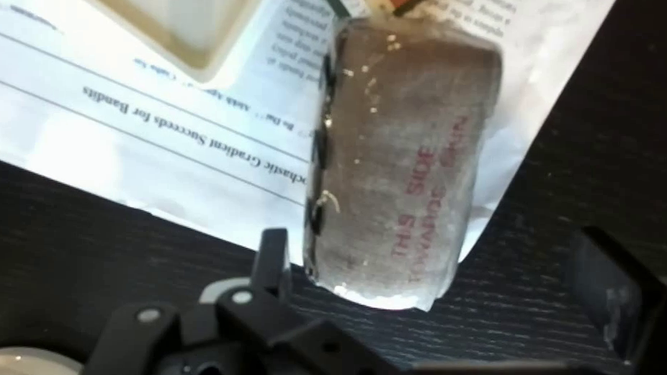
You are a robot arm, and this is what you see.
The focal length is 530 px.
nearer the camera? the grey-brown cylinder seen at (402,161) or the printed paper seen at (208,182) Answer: grey-brown cylinder
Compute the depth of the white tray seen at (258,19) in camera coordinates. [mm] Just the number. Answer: 171
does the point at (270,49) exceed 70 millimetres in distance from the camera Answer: yes
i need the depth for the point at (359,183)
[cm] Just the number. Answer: 14.5
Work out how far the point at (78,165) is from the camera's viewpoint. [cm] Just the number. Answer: 19.2
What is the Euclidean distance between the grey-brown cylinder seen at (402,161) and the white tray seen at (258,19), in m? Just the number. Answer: 0.071
